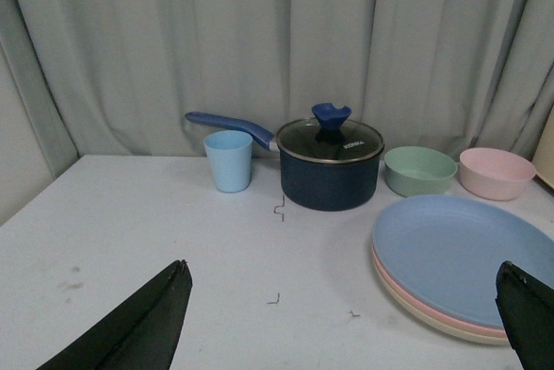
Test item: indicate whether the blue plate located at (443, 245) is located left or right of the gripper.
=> Right.
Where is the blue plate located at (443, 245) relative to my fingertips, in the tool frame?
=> Right 178 millimeters / down 246 millimeters / forward 309 millimeters.
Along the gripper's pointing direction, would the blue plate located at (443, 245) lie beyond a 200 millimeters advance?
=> Yep.
